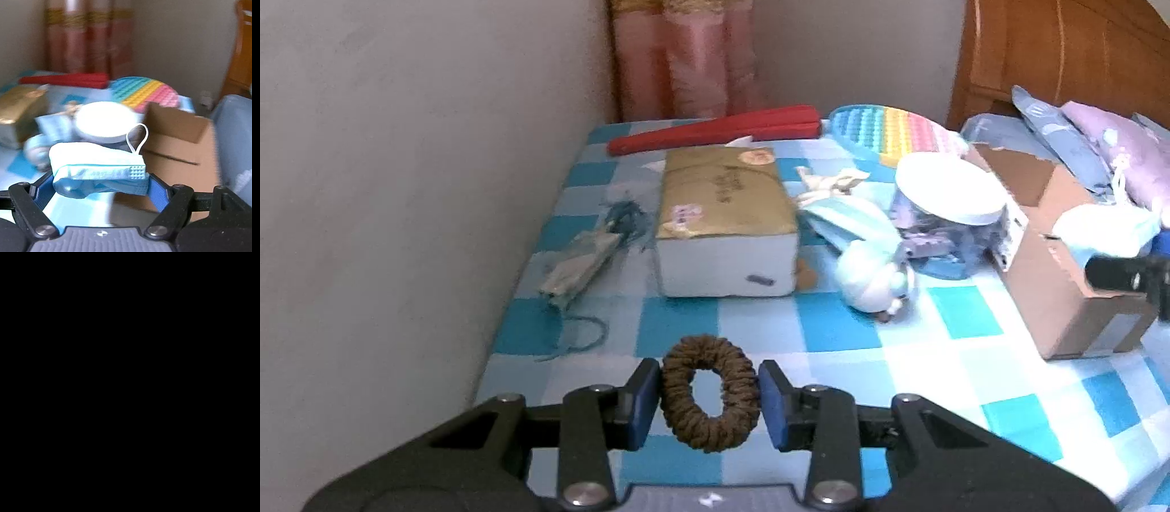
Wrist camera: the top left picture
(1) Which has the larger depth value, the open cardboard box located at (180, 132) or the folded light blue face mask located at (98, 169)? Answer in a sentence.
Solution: I think the open cardboard box.
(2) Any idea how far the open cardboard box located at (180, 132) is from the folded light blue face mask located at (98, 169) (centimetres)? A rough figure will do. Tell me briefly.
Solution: Around 28cm.
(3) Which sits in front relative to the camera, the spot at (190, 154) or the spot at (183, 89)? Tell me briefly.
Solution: The spot at (190, 154), by the look of it.
